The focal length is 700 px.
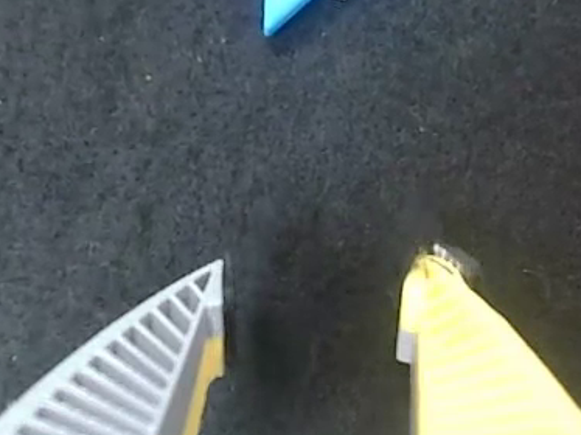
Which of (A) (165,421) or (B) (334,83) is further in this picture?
(B) (334,83)

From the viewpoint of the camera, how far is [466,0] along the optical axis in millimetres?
136

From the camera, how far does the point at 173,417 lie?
98 millimetres

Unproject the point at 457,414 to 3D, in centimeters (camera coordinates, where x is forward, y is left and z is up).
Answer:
(8.8, -2.0, -2.4)

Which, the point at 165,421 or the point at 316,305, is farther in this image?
the point at 316,305

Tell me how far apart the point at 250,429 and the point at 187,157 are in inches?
2.17

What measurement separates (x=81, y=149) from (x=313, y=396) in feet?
0.219

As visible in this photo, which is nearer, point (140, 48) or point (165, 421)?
point (165, 421)

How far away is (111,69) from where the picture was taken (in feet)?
0.449

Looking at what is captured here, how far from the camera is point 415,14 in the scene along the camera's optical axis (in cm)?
13.6

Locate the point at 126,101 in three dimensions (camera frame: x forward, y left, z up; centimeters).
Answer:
(13.7, 3.2, 2.3)

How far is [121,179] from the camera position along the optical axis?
13.8 centimetres

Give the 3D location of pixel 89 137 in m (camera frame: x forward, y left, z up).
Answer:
(0.138, 0.040, 0.016)

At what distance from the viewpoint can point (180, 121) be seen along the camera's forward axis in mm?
138

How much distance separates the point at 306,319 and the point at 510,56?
0.064 meters

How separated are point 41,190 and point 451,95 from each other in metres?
0.083

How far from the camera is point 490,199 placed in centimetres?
13.9

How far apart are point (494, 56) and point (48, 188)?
0.091m

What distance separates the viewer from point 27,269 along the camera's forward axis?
0.458 ft

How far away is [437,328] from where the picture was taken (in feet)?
0.345

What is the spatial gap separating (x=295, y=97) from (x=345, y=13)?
0.019 metres
